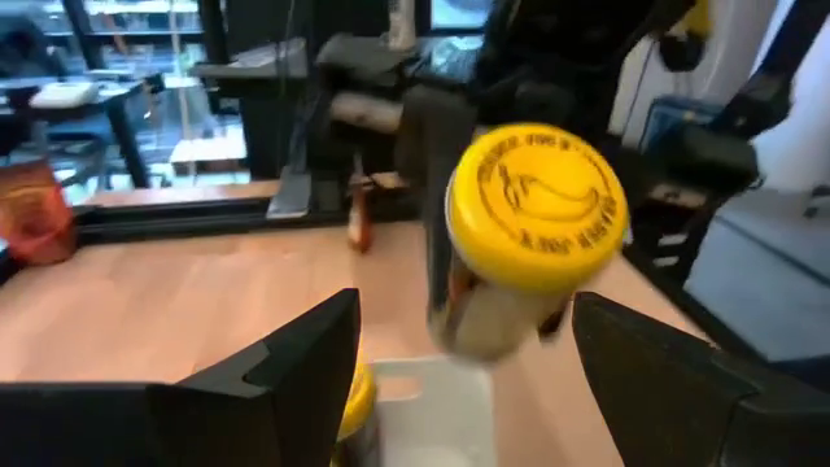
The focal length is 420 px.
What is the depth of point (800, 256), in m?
2.04
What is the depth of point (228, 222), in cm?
55.6
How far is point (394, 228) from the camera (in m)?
0.57
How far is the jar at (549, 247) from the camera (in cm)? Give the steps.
Actual size ≈ 4.1 cm
Edges: (449, 235), (612, 256)
Apparent size = √((612 − 449)² + (256 − 235)²) = 164 px
Distance from the camera = focal length × actual size ÷ apparent size = 420 × 4.1 ÷ 164 = 10.5 cm
